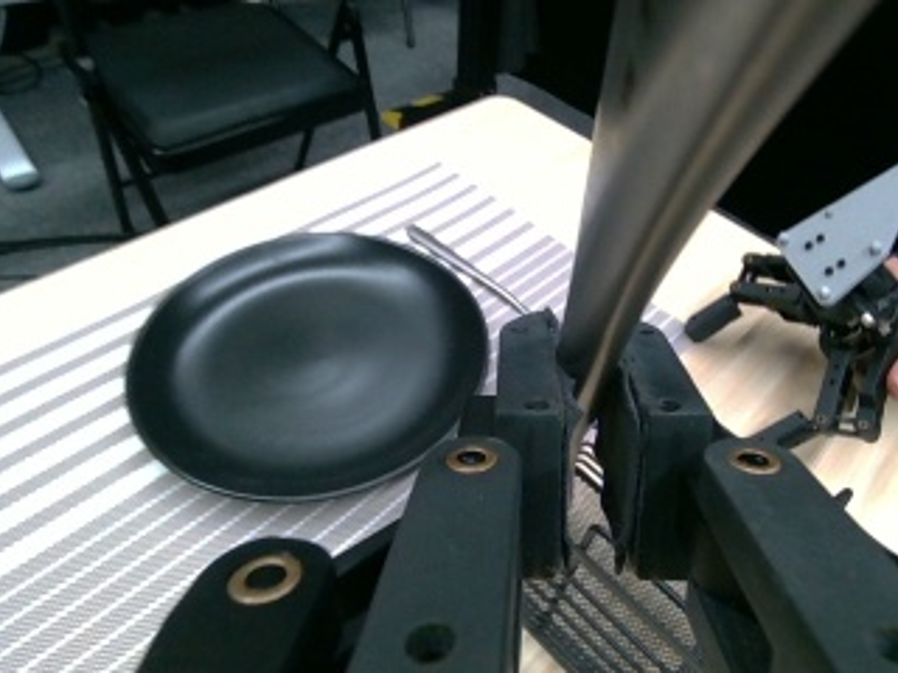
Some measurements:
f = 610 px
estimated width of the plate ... 20 centimetres
